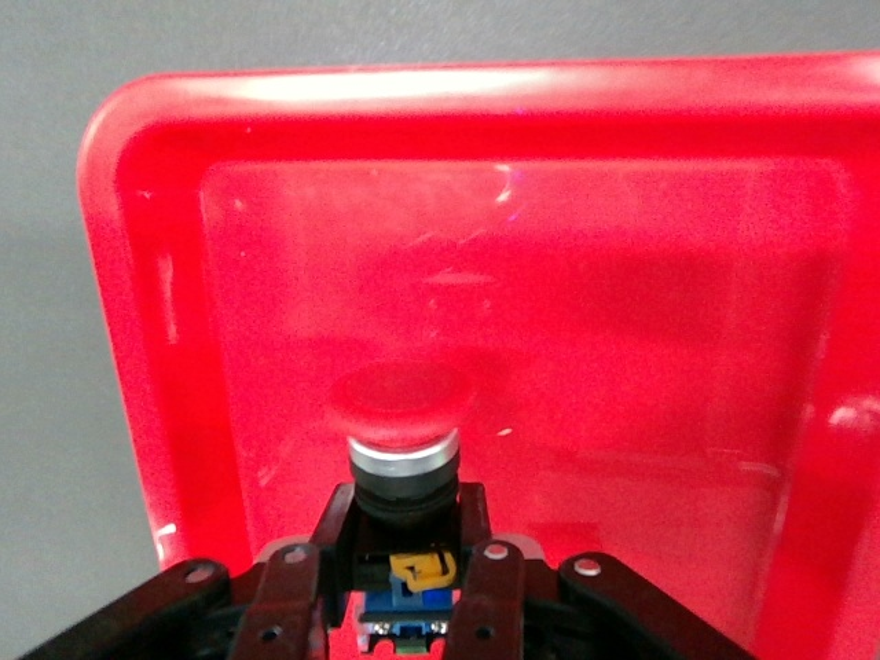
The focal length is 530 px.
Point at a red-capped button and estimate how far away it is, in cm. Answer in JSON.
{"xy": [395, 406], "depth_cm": 13.0}
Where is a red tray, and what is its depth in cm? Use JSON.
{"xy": [637, 244], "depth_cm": 17.5}
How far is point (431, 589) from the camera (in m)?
0.132
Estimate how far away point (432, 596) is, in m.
0.137
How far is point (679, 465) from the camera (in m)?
0.198
